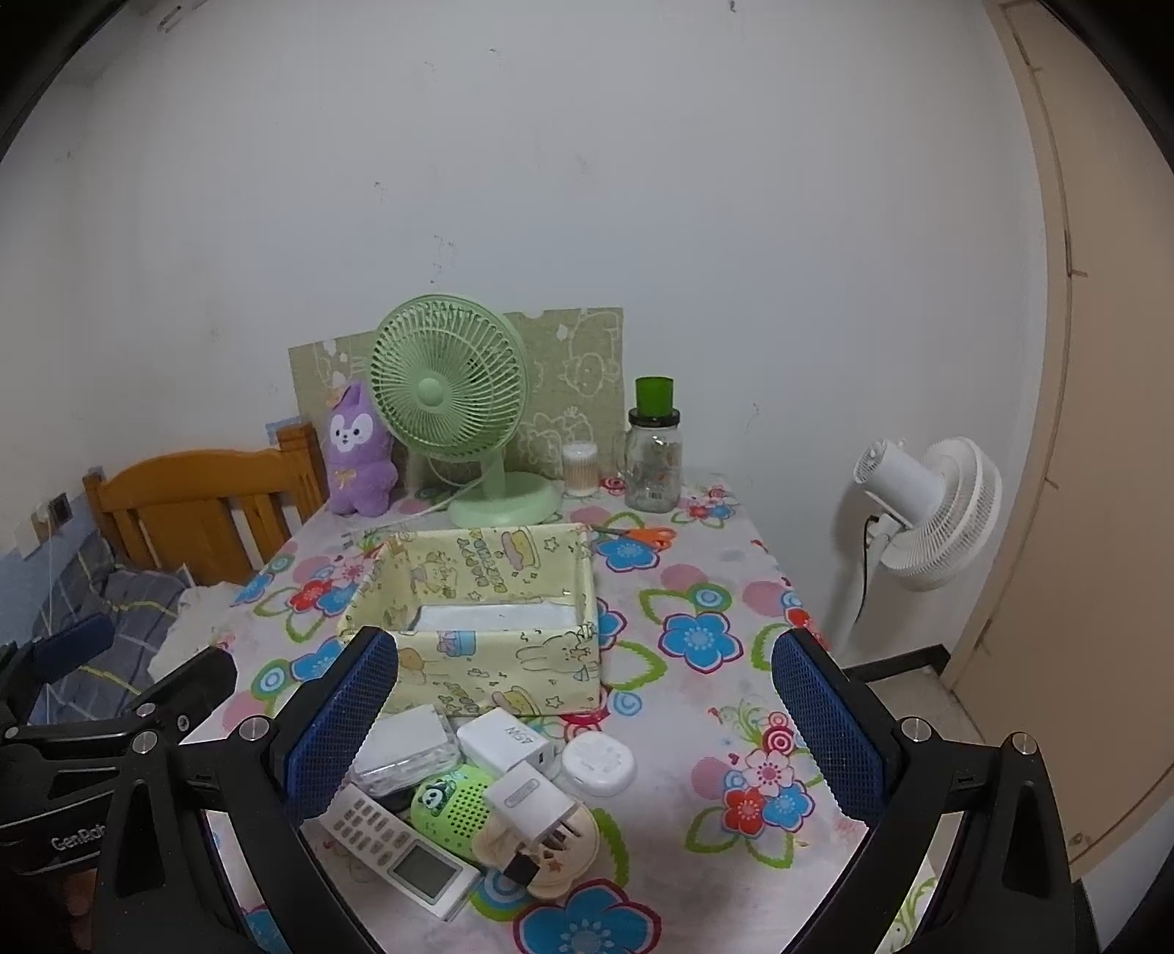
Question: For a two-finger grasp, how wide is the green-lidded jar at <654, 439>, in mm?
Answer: 78 millimeters.

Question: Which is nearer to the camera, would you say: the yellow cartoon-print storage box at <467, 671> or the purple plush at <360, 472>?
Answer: The yellow cartoon-print storage box.

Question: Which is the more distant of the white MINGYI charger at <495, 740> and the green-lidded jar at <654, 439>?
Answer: The green-lidded jar.

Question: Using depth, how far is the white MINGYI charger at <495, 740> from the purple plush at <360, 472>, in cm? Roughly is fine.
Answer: 52 centimeters.

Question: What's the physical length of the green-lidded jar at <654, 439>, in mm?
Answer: 193 millimeters.

